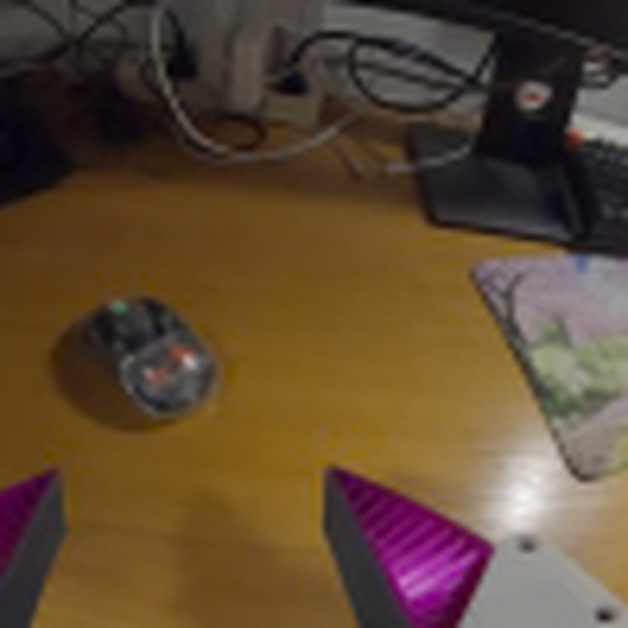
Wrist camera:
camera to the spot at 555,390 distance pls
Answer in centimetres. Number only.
38
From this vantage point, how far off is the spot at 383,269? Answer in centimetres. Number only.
44
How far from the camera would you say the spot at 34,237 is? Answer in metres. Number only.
0.40
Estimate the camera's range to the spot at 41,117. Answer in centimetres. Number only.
53
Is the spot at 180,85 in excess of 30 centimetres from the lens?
yes
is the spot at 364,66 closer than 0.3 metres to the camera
no
